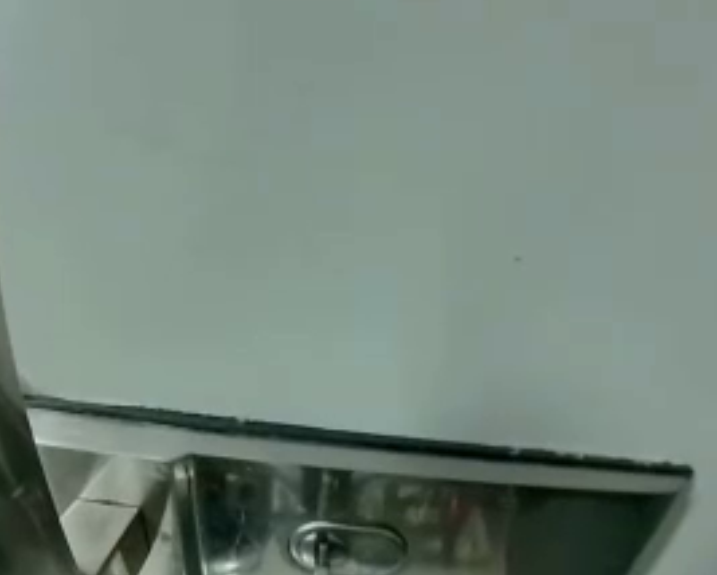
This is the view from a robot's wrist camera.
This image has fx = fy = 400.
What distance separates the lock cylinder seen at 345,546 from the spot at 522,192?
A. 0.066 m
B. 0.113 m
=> B.
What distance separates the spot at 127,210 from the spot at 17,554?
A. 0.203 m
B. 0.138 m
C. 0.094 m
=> C.
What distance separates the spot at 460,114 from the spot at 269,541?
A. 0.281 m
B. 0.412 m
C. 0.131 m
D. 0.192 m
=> C.
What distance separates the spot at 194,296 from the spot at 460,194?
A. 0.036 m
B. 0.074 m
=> B.
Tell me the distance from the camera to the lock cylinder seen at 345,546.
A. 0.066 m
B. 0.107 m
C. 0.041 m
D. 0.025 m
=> B.
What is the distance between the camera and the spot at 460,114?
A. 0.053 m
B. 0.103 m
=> B.
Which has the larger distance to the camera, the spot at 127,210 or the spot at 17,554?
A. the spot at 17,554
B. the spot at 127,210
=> B.
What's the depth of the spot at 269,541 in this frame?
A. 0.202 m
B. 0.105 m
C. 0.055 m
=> B.
